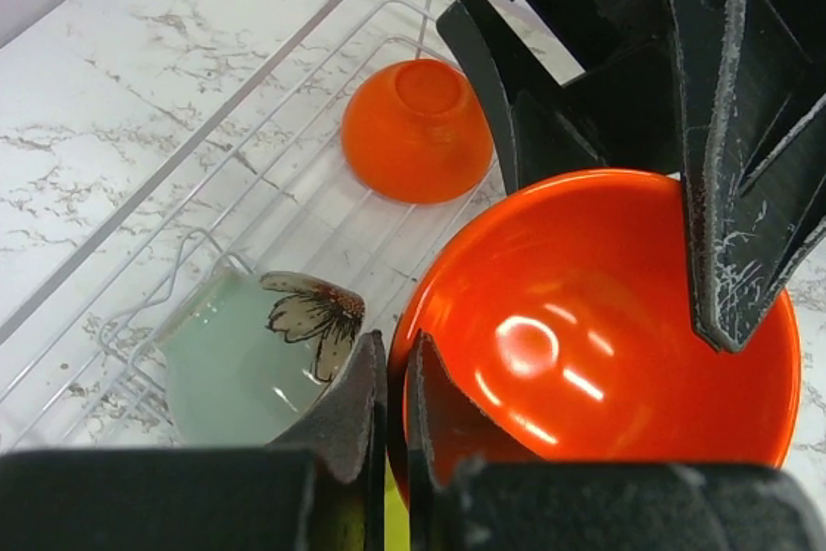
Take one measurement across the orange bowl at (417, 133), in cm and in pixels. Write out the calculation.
Actual span: about 9.5 cm
Opposite edges: (387, 69), (440, 201)
Span in pixels = sqrt((440 - 387)^2 + (201 - 69)^2) = 142 px
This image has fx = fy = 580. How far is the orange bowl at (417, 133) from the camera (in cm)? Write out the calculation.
Distance from the camera = focal length * actual span / span in pixels = 580 * 9.5 / 142 = 38.8 cm
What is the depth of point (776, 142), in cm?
13.7
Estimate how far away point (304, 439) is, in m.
0.082
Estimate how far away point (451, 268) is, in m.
0.135
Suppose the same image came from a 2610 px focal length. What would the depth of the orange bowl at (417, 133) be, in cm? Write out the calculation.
Distance from the camera = focal length * actual span / span in pixels = 2610 * 9.5 / 142 = 174.6 cm
